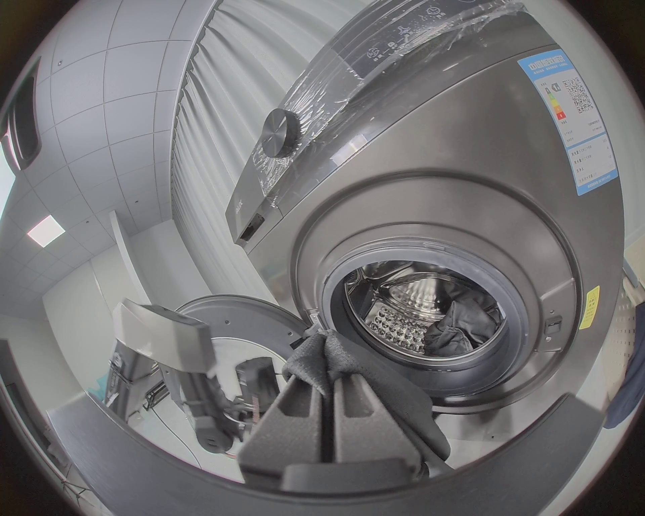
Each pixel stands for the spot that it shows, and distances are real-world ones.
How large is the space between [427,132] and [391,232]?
102mm

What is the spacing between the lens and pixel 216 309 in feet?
1.00

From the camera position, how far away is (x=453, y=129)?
92 millimetres

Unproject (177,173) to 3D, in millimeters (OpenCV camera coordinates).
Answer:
(-2160, -1250, 1953)

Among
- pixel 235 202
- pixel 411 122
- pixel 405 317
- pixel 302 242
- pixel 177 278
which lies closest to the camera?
pixel 411 122

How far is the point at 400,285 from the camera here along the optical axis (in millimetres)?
542

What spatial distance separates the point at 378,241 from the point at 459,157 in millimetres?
115

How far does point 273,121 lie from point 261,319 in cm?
32.5

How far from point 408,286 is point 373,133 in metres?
0.51

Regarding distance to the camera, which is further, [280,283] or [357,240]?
[280,283]

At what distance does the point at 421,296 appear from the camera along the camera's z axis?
1.711ft

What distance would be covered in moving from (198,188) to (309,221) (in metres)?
2.05

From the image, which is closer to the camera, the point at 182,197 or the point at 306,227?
the point at 306,227

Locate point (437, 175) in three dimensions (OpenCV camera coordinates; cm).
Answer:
(9.5, -6.9, 12.0)

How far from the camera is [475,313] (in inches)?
12.53

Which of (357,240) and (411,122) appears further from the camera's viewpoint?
(357,240)

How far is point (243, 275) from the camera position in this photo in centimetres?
174.8

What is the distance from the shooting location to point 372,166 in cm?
14.5

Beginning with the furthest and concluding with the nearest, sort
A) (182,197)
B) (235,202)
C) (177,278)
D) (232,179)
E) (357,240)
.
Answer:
(177,278) > (182,197) > (232,179) > (235,202) > (357,240)

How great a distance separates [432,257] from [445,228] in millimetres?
30

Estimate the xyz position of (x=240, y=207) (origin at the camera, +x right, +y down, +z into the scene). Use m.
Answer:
(-0.161, -0.100, 0.315)

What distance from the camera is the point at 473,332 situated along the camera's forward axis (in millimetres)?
304

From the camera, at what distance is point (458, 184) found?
0.11 m
